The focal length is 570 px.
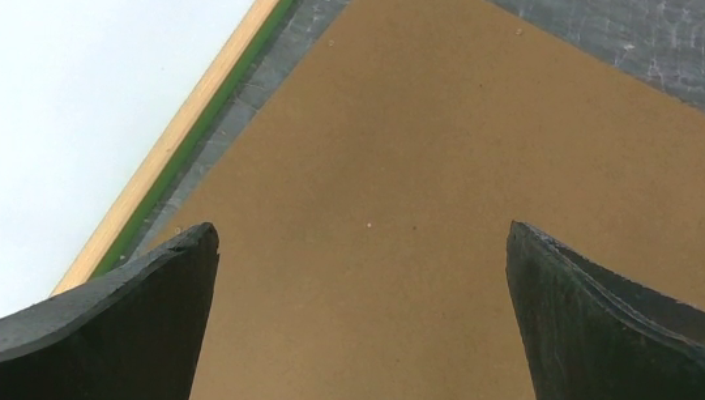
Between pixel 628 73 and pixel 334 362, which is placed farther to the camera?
pixel 628 73

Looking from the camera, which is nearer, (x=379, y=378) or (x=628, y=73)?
(x=379, y=378)

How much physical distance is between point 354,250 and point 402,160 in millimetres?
67

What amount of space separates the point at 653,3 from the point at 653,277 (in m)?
0.21

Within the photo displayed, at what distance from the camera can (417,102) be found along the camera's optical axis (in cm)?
38.2

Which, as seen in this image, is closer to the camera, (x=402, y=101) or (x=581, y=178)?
(x=581, y=178)

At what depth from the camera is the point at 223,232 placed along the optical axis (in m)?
0.37

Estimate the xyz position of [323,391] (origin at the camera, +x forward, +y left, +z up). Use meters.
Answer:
(0.338, 0.017, -0.112)

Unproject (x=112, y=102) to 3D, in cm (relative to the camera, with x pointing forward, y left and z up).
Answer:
(40.4, 17.2, 7.0)

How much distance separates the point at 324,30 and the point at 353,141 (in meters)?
0.09

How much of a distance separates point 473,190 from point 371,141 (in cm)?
7.4

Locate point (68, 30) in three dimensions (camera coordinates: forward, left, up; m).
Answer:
(0.421, 0.214, 0.128)

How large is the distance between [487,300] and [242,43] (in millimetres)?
238

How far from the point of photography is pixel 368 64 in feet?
1.29

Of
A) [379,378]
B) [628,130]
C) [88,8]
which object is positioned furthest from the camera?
[88,8]

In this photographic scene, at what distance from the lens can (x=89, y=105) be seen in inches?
15.94

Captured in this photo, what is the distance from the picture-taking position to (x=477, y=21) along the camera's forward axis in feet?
1.30

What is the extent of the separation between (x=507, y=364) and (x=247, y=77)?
0.26 metres

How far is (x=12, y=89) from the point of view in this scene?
1.350 feet

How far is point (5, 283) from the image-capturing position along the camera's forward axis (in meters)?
0.38

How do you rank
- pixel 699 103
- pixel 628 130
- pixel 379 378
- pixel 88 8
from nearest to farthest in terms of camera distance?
pixel 379 378 < pixel 628 130 < pixel 699 103 < pixel 88 8

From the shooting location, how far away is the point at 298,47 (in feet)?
1.34

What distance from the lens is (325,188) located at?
372mm
